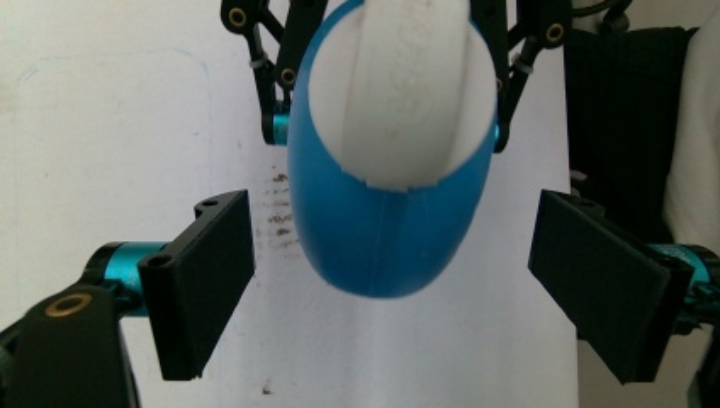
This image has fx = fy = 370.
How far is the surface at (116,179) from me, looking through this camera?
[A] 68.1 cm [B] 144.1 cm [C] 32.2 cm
[C] 32.2 cm
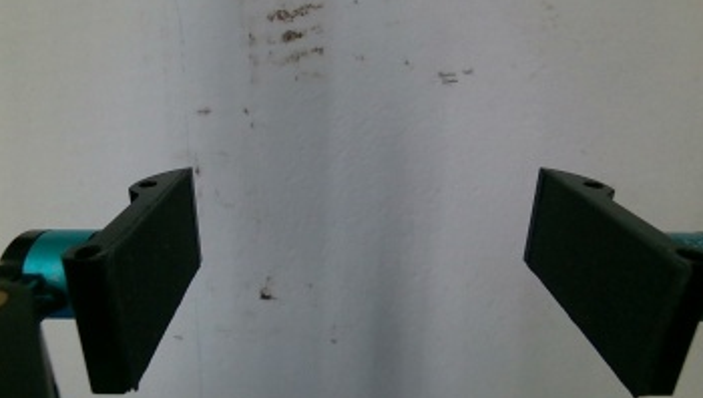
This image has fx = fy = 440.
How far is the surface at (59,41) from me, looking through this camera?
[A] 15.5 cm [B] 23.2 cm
[B] 23.2 cm
